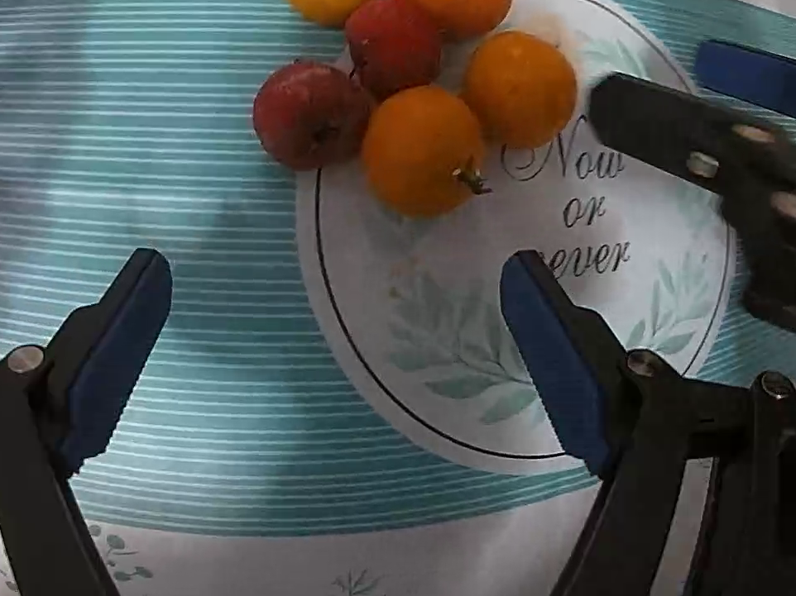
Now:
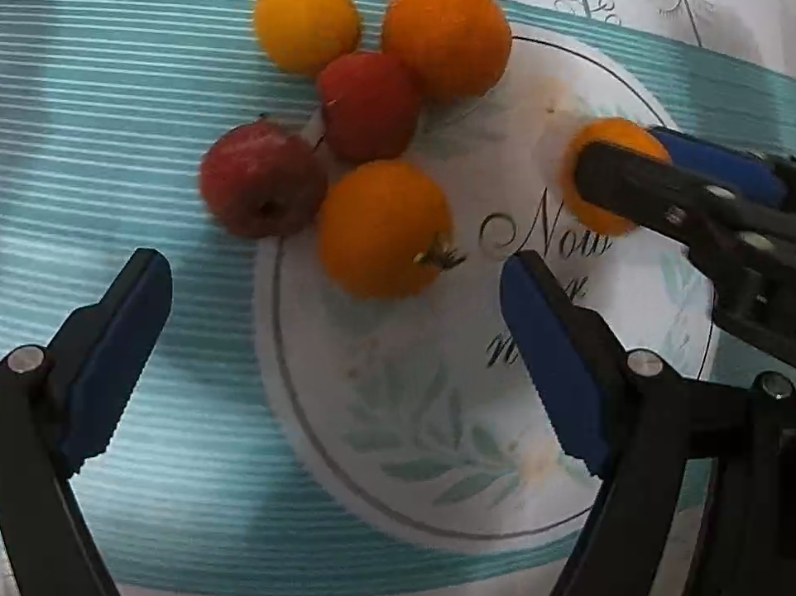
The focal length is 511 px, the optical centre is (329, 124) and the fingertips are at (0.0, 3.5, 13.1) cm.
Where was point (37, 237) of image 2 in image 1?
[89, 187]
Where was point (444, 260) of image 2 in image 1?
[474, 186]
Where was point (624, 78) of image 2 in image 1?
[622, 16]
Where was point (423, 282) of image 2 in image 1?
[457, 201]
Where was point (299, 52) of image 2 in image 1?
[325, 2]
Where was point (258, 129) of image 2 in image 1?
[302, 65]
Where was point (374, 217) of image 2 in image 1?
[410, 134]
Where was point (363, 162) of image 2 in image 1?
[397, 91]
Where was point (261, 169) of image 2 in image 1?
[313, 97]
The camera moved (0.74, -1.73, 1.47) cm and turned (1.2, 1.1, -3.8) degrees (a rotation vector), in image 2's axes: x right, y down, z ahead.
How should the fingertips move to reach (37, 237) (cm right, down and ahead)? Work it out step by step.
In image 1: (89, 187)
Lens distortion: too large to triangulate
Depth by eye ≈ 14.3 cm
Right of the camera ≈ -9.5 cm
Down from the camera ≈ 3.7 cm
Offset = (right, down, depth) - fingertips = (-9.5, 3.7, 14.3) - (0.0, 3.5, 13.1) = (-9.5, 0.2, 1.2) cm
Would closing now pinch that exact spot? no
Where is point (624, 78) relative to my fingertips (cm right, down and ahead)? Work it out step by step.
In image 1: (622, 16)
Lens distortion: too large to triangulate
Depth by eye ≈ 20.1 cm
Right of the camera ≈ 13.2 cm
Down from the camera ≈ -2.1 cm
Offset = (right, down, depth) - fingertips = (13.2, -2.1, 20.1) - (0.0, 3.5, 13.1) = (13.2, -5.6, 7.0) cm
Would closing now pinch that exact spot? no
